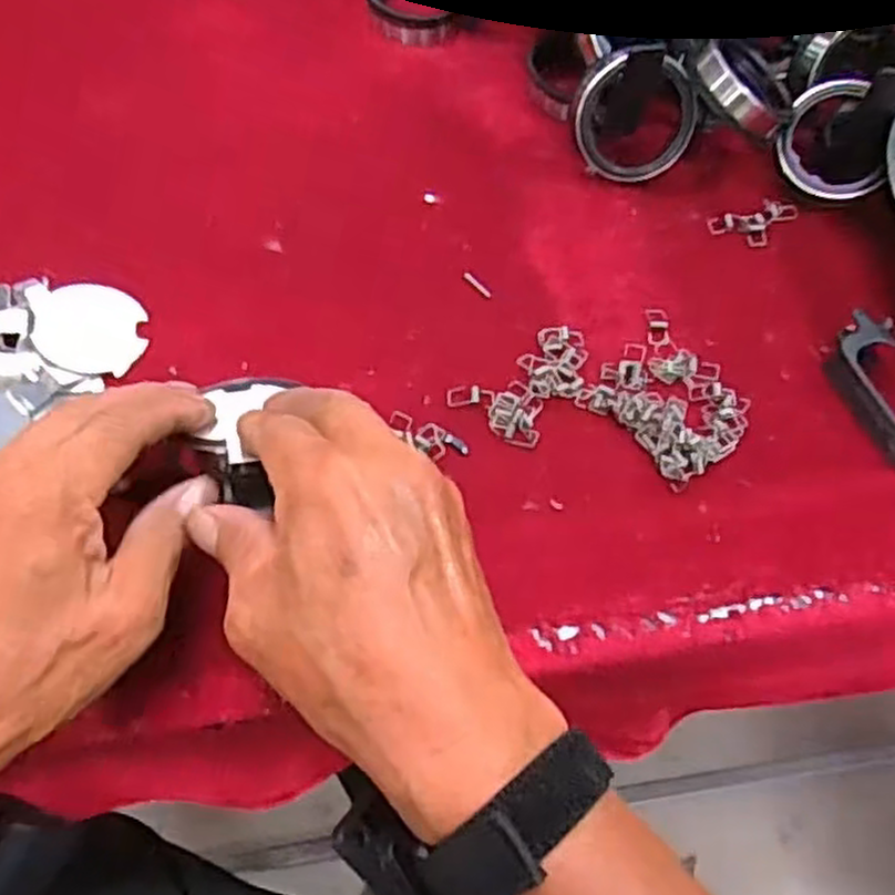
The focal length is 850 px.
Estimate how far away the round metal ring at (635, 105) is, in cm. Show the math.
Opposite edges: (637, 45), (636, 183)
Physical size ≈ 7.9 cm
Apparent size = sqrt((637 - 636)^2 + (183 - 45)^2) = 138 px
Depth = focal length * physical size / apparent size = 850 * 7.9 / 138 = 48.7 cm
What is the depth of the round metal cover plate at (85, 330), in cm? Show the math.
Opposite edges: (29, 338), (147, 339)
Physical size ≈ 6.0 cm
Apparent size = sqrt((147 - 29)^2 + (339 - 338)^2) = 118 px
Depth = focal length * physical size / apparent size = 850 * 6.0 / 118 = 43.2 cm
